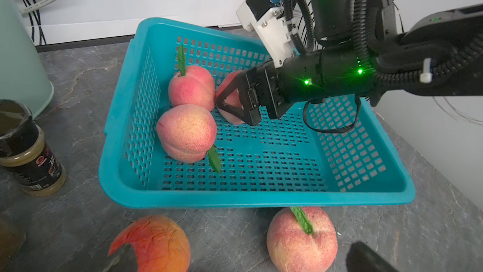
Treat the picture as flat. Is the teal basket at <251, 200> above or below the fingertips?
above
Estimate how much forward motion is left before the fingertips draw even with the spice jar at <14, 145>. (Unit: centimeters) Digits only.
9.2
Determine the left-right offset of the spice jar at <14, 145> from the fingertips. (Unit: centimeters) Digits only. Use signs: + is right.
-18.4
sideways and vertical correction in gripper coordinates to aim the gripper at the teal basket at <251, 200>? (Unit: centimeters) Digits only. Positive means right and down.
(1.0, 5.9)
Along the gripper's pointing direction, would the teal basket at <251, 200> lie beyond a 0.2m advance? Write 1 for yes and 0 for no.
0
